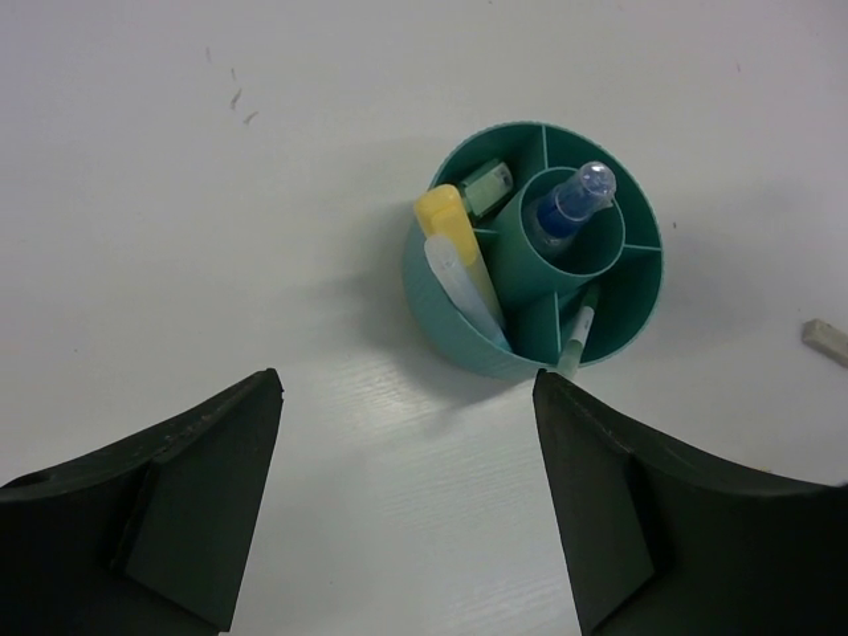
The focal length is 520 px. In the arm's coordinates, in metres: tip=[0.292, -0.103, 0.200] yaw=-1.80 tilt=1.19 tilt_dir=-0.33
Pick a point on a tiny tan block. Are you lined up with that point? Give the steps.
Tiny tan block: pixel (819, 337)
Going straight down, the gripper lands at: (343, 437)
Error right in the picture ≈ 0.398 m
Error up in the picture ≈ 0.088 m
Picture right, in the arm's axes = (cos(yaw), sin(yaw)) = (cos(-1.80), sin(-1.80)) = (-0.227, -0.974)
Picture up, in the arm's axes = (-sin(yaw), cos(yaw)) = (0.974, -0.227)
Move = error right · picture right + error up · picture up = 0.398 · (-0.227, -0.974) + 0.088 · (0.974, -0.227) = (-0.005, -0.408) m
New position = tip + move = (0.292, -0.103) + (-0.005, -0.408) = (0.287, -0.511) m
Distance to move = √((-0.005)² + (-0.408)²) = 0.408 m
Lined up (within 0.02 m)? 0.408 ≥ 0.02, so no
